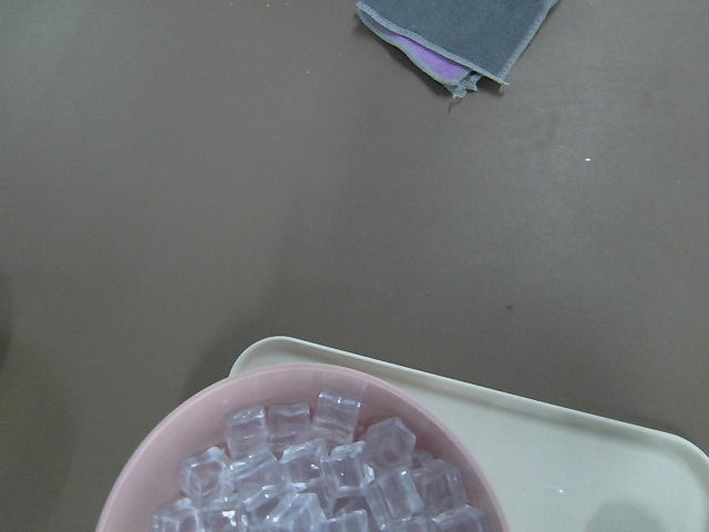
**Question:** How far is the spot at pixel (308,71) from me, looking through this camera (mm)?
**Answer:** About 416 mm.

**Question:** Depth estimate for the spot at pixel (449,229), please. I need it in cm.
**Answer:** About 36.7 cm.

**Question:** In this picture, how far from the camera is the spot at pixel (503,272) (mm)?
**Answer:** About 355 mm.

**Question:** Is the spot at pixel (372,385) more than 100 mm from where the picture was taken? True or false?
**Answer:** True.

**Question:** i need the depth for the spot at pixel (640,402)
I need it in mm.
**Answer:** About 322 mm.

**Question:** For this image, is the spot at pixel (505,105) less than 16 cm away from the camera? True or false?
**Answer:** False.

